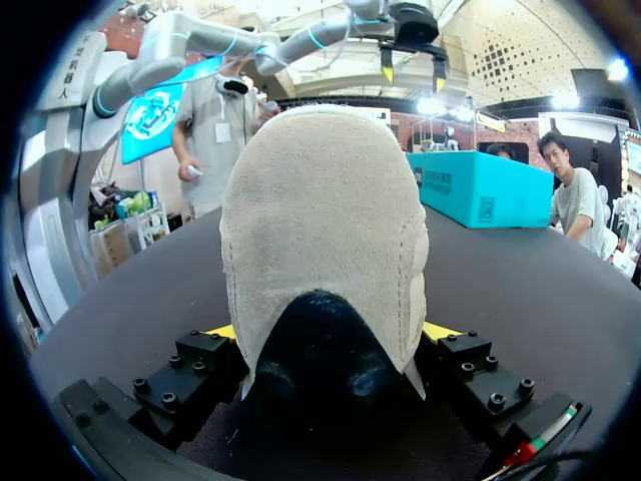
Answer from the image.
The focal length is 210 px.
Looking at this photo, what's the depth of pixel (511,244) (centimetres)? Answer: 25.5 centimetres.
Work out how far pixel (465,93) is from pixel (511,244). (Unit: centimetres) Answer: 661.5 centimetres.
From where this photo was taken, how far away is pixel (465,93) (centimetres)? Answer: 391.5 centimetres.
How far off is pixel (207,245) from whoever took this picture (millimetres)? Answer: 310 millimetres.
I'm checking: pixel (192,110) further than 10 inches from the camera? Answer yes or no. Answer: Yes.
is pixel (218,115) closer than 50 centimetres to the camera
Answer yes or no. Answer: No.
